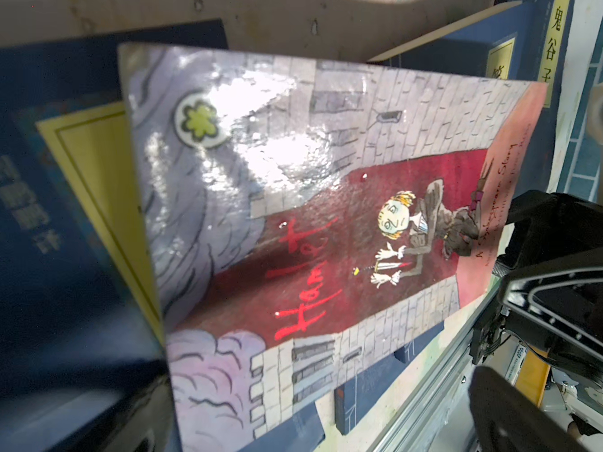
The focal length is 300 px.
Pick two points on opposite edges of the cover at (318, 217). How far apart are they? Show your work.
True size ~ 12.1 cm
Opposite edges: (301, 408), (333, 61)
Size in pixels = sqrt((333 - 301)**2 + (408 - 61)**2) = 348 px
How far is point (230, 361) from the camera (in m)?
0.094
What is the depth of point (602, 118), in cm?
16.0
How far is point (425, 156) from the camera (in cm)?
11.8
